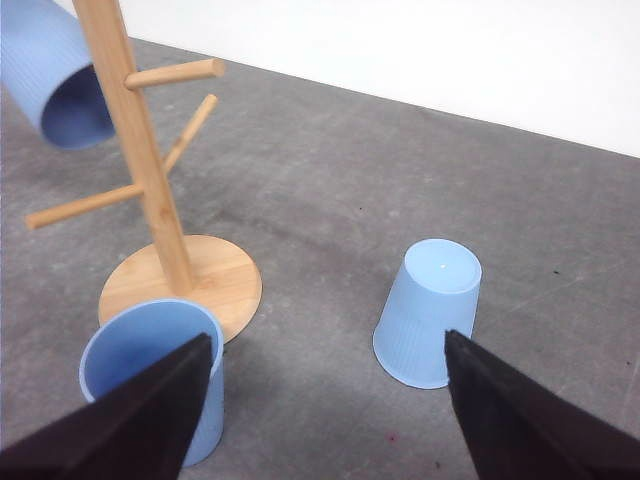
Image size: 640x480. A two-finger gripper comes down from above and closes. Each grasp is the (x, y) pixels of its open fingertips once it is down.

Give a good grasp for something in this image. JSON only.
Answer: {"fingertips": [[381, 282], [488, 315]]}

